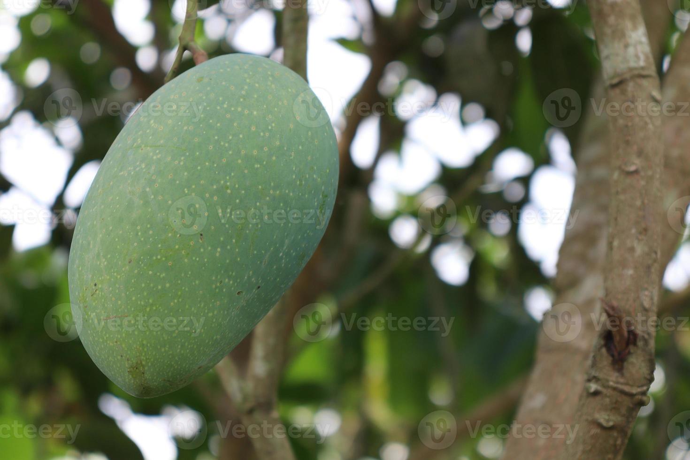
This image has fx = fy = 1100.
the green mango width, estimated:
0.075 meters.
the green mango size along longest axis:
0.120 meters.
